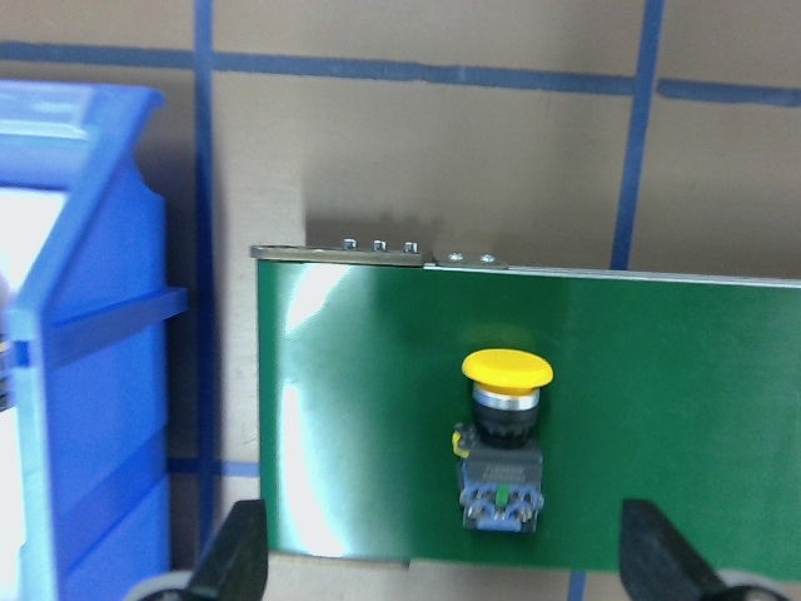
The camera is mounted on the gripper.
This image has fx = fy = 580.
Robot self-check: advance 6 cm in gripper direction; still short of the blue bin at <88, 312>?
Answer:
yes
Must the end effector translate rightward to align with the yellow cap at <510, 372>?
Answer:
yes
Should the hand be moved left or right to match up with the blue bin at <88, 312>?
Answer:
left
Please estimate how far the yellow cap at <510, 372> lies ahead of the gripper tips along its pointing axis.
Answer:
~0.105 m
